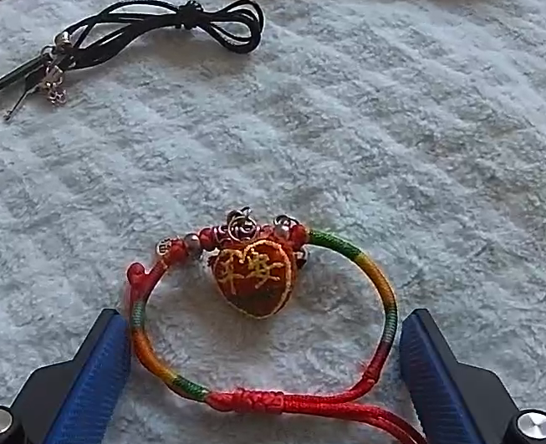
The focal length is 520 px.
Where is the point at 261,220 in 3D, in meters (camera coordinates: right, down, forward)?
(-0.003, 0.000, 0.137)

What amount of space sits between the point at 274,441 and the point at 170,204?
0.070 meters

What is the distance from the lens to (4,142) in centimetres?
15.5

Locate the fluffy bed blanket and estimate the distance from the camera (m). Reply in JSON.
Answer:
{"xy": [513, 135], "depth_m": 0.148}

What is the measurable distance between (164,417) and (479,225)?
96 mm

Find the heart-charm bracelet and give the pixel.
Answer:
(262, 318)

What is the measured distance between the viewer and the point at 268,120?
0.154 metres

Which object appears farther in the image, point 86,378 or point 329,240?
point 329,240

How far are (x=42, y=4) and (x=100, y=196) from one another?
115 mm

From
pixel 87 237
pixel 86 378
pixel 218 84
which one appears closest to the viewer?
pixel 86 378

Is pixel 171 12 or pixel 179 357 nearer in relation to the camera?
pixel 179 357

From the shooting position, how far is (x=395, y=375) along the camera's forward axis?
115mm

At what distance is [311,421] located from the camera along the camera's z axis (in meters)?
0.110

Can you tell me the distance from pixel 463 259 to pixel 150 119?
4.04 inches

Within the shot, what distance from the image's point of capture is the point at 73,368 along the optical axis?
93 mm

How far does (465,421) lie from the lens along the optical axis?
0.079 metres

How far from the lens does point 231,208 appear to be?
139 mm

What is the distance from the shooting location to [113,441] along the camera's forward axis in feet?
0.358

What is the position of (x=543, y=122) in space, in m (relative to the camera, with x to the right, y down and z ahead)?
(0.089, -0.032, 0.150)
